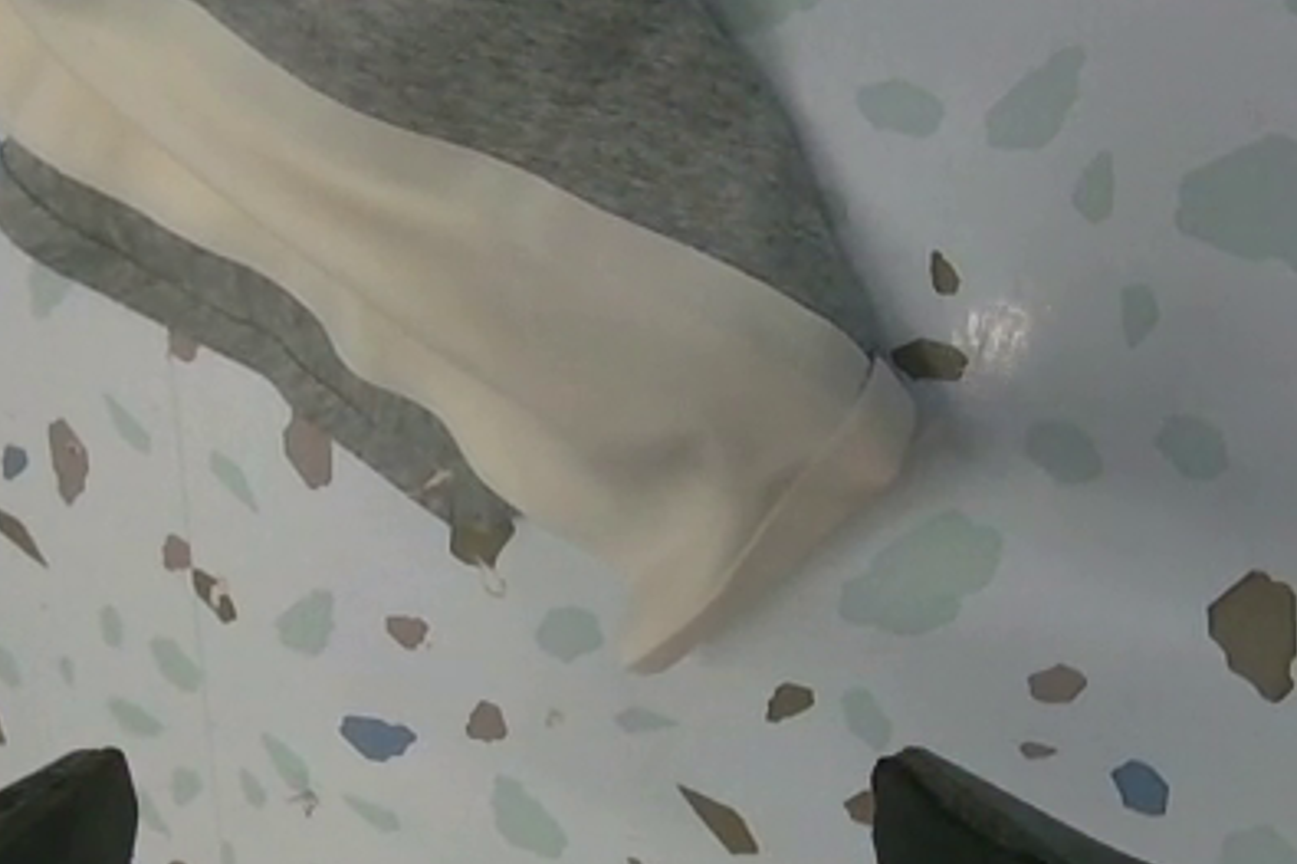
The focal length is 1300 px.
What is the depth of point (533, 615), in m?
0.242
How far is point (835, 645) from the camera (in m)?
0.213
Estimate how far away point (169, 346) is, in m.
0.259
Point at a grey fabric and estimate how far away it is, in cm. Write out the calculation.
Pixel: (77, 231)
Opposite edges: (2, 168), (511, 510)
Span in the image = sqrt((511 - 2)^2 + (510 - 168)^2) = 613 px
Real span: about 11.2 cm
Depth = focal length * real span / span in the image = 1300 * 11.2 / 613 = 23.8 cm
